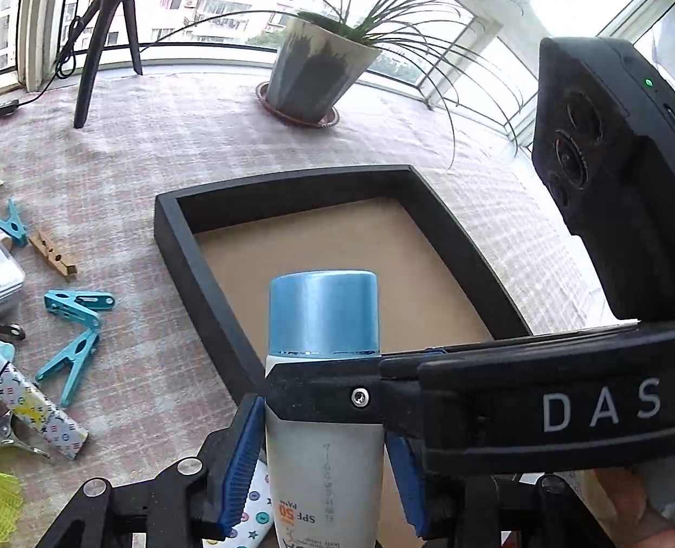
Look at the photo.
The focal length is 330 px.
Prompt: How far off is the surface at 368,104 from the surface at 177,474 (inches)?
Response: I get 26.0 inches.

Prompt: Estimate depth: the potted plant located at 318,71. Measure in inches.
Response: Roughly 14.0 inches.

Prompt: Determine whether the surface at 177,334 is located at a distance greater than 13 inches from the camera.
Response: No.

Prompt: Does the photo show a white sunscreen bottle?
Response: Yes.

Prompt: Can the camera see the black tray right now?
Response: Yes.

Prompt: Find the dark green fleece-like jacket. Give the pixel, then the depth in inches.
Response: I can't see the dark green fleece-like jacket here.

